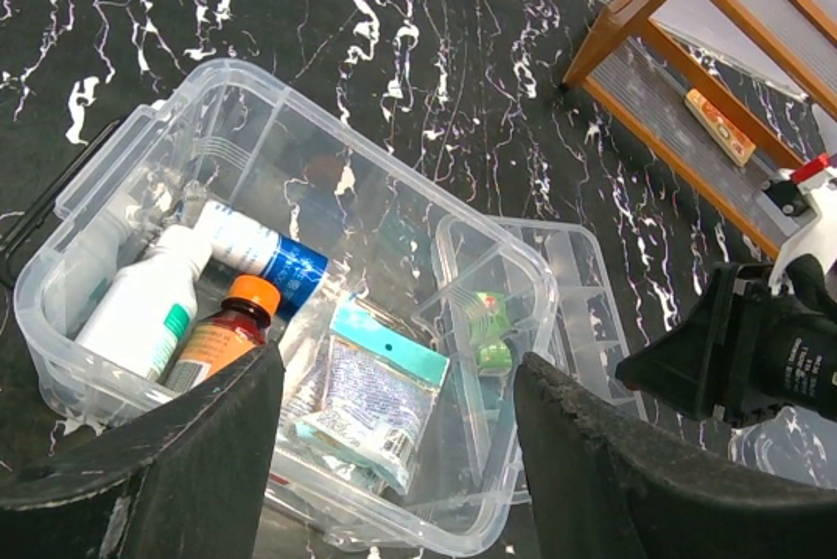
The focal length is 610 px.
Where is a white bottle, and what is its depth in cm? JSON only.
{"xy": [136, 327], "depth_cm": 29.7}
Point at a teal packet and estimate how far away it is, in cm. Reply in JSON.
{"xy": [385, 377], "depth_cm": 34.8}
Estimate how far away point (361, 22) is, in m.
0.52
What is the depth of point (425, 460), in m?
0.34
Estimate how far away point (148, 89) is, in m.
0.40
